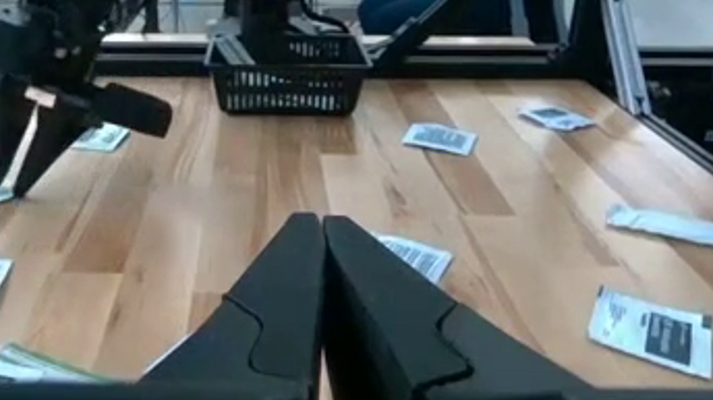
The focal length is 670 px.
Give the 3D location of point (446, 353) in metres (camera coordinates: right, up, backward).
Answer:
(0.008, -0.014, -0.067)

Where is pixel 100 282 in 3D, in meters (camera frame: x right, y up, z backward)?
(-0.153, -0.050, -0.389)

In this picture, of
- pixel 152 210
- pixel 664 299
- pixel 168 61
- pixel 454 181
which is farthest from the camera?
pixel 168 61

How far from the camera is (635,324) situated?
0.400 metres

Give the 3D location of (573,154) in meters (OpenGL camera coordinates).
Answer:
(0.183, 0.041, -0.604)

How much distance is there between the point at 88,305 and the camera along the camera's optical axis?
36.9 cm

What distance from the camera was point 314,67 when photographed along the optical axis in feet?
2.035

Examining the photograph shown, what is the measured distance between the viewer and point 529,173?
0.564 metres

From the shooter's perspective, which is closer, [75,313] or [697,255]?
[75,313]

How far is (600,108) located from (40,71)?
0.537 meters

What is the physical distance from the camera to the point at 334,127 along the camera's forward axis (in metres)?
0.619

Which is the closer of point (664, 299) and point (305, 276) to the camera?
point (305, 276)

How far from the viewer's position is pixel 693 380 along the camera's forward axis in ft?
1.188

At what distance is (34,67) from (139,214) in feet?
0.405

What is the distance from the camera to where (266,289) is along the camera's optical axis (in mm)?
78

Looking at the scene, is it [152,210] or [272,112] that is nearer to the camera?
[152,210]

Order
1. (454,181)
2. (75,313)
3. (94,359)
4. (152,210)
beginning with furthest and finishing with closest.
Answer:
(454,181), (152,210), (75,313), (94,359)

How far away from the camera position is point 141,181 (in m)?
0.501

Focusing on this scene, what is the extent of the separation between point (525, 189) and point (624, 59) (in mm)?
274

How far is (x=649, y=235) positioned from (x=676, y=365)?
141 mm

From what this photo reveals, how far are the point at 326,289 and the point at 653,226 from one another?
0.468 m

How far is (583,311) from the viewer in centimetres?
40.7

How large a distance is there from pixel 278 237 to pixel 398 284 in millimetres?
22
